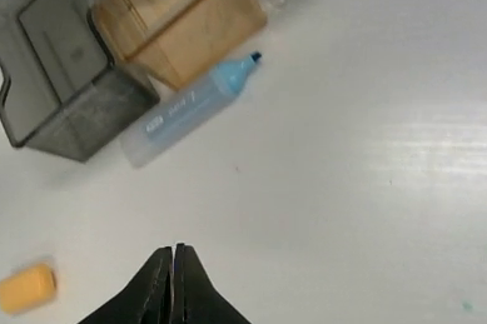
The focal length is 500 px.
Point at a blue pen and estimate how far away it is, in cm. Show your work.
Pixel: (173, 119)
Edges: (125, 154), (260, 58)
Apparent size = sqrt((260 - 125)**2 + (154 - 58)**2) = 166 px
Actual size ~ 10.3 cm
Depth = focal length * actual size / apparent size = 500 * 10.3 / 166 = 31.0 cm
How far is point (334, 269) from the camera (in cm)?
26.4
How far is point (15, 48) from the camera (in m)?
0.365
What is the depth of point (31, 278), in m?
0.325
